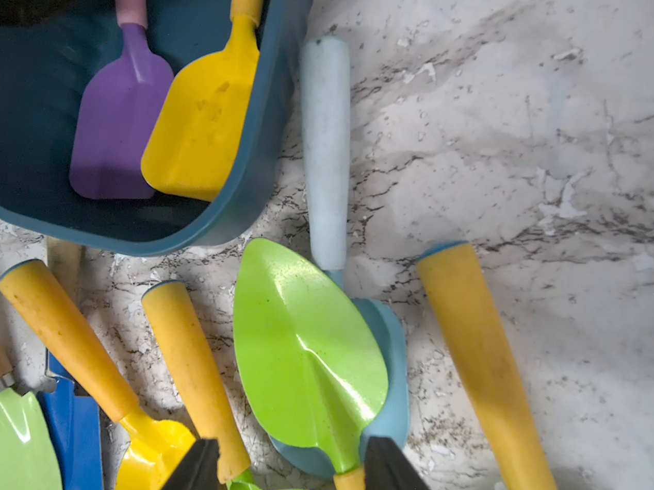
If a pointer landed on the purple shovel at (127, 90) when it was meant for the broad green shovel at (313, 373), which direction would correct it, right or left?
Answer:
right
Should the gripper head right in the camera's view if it wants to get sideways closer to the purple shovel at (127, 90)?
Answer:
no
Relative to the yellow scoop at (193, 146), is a rightward gripper move in the camera view a move toward or away from it?
Answer:
away from
Is the yellow scoop at (193, 146) closer to the image's right edge than to its left edge?
Answer:
no
